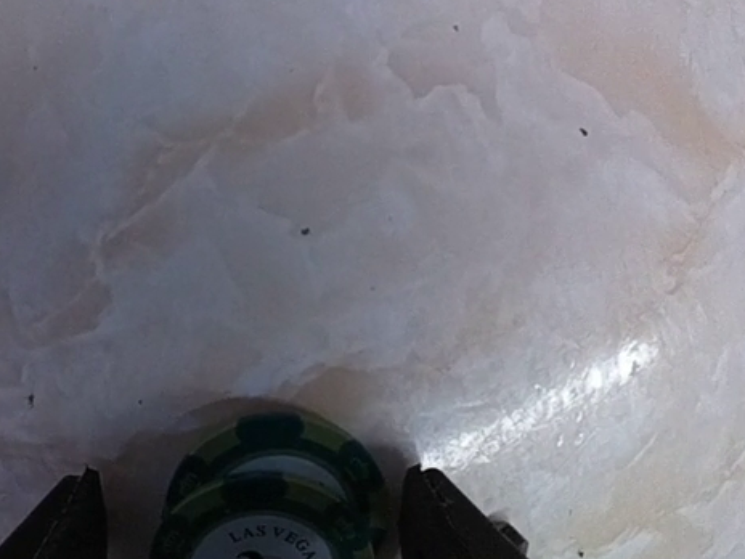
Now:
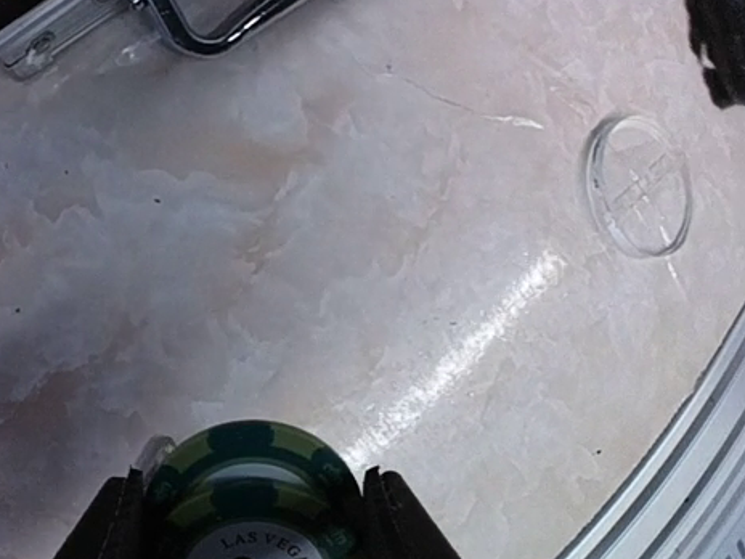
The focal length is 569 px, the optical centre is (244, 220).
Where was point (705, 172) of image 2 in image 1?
out of view
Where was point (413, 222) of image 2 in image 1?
out of view
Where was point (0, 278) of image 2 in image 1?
[288, 162]
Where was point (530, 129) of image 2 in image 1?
out of view
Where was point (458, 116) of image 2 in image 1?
out of view
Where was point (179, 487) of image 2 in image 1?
on the gripper
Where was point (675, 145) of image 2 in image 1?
out of view
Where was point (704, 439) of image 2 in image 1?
out of view
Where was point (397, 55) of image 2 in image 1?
out of view
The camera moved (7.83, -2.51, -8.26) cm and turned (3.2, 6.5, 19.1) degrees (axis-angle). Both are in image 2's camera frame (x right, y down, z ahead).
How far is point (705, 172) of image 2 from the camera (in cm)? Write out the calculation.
In image 1: out of view, so can't triangulate
Depth by eye ≈ 21.1 cm
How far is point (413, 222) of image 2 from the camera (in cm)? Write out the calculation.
In image 1: out of view, so can't triangulate
Depth by eye ≈ 19.7 cm
